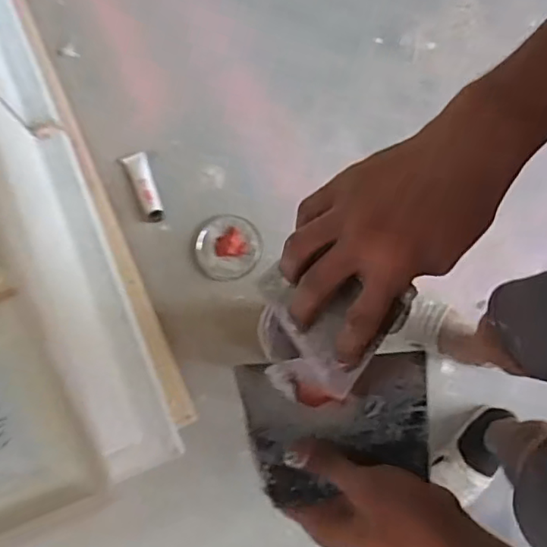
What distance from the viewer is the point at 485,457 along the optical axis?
1.208 m

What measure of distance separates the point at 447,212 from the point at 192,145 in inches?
42.51

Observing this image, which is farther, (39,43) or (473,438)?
(39,43)

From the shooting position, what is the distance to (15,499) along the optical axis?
0.488 m

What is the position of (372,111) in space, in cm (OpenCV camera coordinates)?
(23.5, -38.5, 139.4)

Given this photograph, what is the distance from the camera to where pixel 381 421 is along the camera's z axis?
440mm

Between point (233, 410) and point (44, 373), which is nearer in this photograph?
point (44, 373)

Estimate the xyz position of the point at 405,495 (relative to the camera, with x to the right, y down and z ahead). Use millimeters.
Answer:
(89, 149, 397)

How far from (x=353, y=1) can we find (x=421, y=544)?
1.379m

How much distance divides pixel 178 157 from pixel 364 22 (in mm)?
572

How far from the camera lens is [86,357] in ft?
3.070

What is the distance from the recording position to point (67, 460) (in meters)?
0.502

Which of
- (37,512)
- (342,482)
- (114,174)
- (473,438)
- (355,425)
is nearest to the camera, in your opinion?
(342,482)

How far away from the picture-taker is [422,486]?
1.328 feet

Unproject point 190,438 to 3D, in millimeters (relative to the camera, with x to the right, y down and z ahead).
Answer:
(-184, 367, 1309)

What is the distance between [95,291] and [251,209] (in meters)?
0.483

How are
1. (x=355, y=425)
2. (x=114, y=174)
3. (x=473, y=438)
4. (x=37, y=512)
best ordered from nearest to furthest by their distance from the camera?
(x=355, y=425), (x=37, y=512), (x=473, y=438), (x=114, y=174)

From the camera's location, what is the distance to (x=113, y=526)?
124.9 cm

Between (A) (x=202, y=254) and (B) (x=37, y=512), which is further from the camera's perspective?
(A) (x=202, y=254)

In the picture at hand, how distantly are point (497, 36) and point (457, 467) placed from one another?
1029mm

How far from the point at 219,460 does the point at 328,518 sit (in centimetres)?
96.7

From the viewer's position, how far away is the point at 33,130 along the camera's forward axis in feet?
3.320

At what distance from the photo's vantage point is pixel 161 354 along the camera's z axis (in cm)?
121.8
